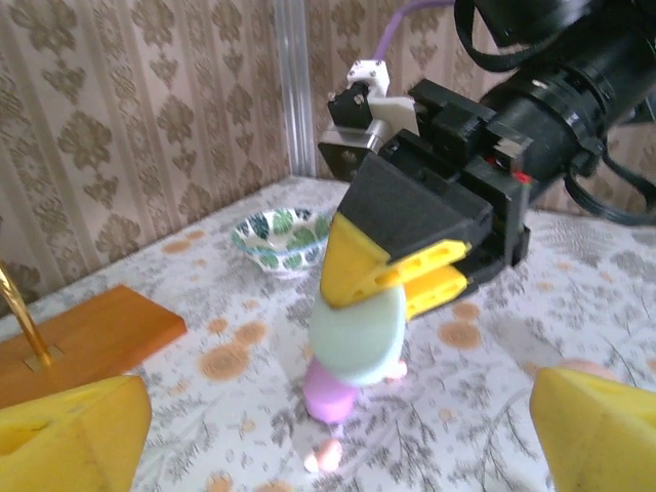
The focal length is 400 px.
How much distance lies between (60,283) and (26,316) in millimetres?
190

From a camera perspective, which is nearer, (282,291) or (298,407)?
(298,407)

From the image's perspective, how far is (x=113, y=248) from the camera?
21.82 inches

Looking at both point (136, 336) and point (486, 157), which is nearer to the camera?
point (486, 157)

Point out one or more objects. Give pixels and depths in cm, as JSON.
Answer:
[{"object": "mint case", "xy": [359, 333], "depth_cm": 17.1}]

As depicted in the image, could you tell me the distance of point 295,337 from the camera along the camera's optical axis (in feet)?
1.269

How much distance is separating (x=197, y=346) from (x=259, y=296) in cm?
9.5

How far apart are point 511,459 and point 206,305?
32.4 cm

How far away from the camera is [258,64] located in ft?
2.387

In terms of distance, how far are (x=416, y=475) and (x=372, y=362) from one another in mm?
148

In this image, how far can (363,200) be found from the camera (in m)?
0.174

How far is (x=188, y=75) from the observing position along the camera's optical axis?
0.606 meters

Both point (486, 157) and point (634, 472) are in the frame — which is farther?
point (486, 157)

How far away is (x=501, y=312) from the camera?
407 mm

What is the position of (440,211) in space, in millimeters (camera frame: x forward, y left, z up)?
(158, -43, 14)

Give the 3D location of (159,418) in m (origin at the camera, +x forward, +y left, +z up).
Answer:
(0.309, 0.134, -0.134)

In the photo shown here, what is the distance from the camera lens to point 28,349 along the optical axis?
1.198ft

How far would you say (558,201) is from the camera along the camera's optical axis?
654mm
